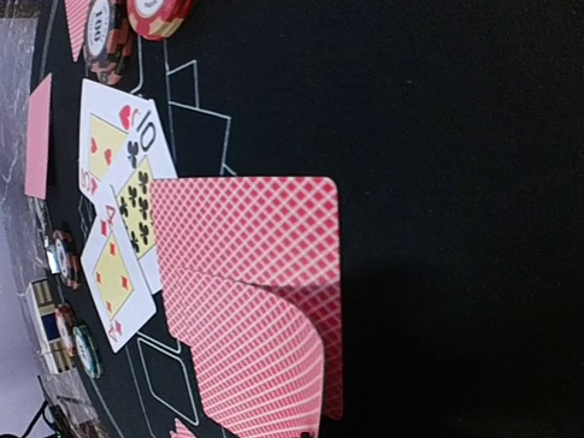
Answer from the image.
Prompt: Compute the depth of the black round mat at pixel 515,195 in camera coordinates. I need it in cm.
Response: 6.2

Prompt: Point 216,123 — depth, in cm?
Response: 11.6

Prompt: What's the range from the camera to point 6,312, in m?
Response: 0.637

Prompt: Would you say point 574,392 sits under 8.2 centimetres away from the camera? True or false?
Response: True

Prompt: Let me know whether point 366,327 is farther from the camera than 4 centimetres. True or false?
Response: True

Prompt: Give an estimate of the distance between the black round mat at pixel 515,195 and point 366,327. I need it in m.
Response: 0.044

